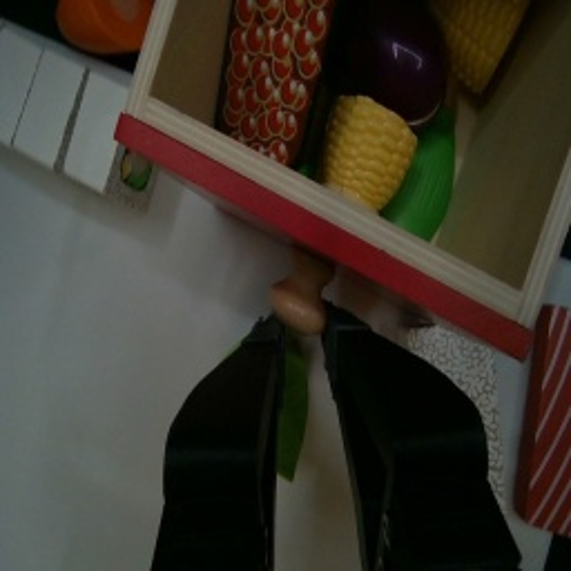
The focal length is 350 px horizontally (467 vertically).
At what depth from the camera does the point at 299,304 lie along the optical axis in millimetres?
125

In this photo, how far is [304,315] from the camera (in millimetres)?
125

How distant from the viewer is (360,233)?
0.311 feet

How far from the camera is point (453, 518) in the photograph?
67 millimetres

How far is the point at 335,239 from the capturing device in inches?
3.73

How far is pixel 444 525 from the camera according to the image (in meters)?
0.07

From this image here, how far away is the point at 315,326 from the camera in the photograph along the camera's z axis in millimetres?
126

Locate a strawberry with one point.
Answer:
(277, 68)

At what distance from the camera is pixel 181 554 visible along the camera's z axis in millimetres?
64

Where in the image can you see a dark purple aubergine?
(398, 50)

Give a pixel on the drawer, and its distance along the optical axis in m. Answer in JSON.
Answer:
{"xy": [337, 213], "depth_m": 0.095}

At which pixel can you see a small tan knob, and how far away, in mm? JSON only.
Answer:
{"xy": [297, 299], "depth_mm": 125}

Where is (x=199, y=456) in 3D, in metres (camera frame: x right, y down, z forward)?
(-0.018, 0.026, 0.070)

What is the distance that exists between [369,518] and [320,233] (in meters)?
0.06

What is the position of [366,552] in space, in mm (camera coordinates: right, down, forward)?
(23, 58, 100)

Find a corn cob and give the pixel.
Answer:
[371,148]
